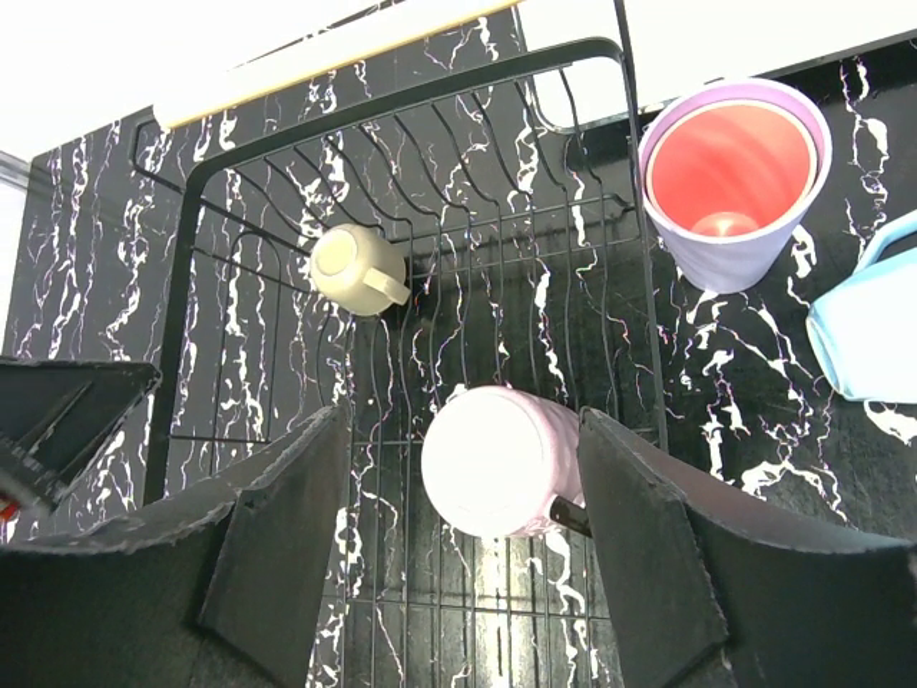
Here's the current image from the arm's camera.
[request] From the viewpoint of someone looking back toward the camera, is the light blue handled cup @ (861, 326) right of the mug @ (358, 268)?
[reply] no
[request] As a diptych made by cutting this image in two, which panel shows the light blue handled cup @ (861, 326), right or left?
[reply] right
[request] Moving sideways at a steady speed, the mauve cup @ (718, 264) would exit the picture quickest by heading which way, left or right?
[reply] right
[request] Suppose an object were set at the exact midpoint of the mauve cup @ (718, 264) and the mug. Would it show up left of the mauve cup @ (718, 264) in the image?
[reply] yes
